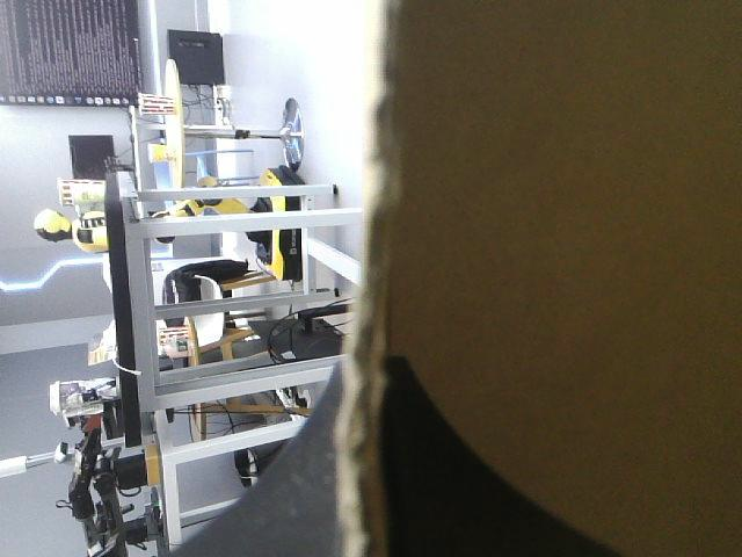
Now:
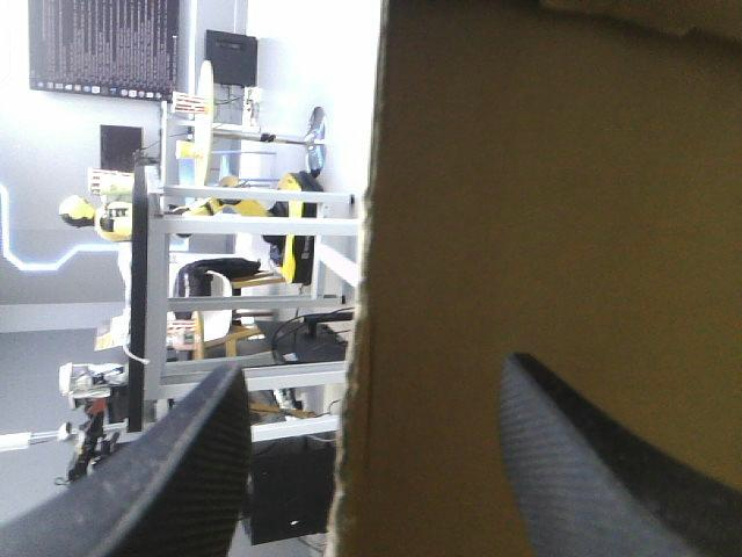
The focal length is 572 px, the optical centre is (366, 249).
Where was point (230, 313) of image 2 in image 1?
[222, 316]
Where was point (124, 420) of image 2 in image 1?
[122, 435]
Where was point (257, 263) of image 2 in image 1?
[245, 263]
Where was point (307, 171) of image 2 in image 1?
[286, 165]
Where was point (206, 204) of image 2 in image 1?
[186, 207]
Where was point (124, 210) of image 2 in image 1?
[101, 219]
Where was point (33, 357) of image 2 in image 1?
[23, 380]
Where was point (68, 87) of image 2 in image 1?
[31, 99]
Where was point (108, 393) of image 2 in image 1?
[101, 409]
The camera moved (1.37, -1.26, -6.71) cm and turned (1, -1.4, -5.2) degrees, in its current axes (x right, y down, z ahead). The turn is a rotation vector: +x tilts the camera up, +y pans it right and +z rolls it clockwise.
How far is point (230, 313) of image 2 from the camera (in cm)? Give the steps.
Match in image 1: (222, 316)
Lens distortion: small
Without the rotation = (222, 316) rotated by (-1, 1.4, 5.2) degrees = (231, 313)
Shift in x = 231 - 230 = 1 px, too small to triangulate
Depth ≈ 358.2 cm
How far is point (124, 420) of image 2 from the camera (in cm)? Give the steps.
Match in image 1: (122, 435)
Lens distortion: small
Without the rotation = (122, 435) rotated by (-1, 1.4, 5.2) degrees = (121, 422)
Shift in x = 121 - 124 = -3 px, too small to triangulate
Depth ≈ 204.9 cm
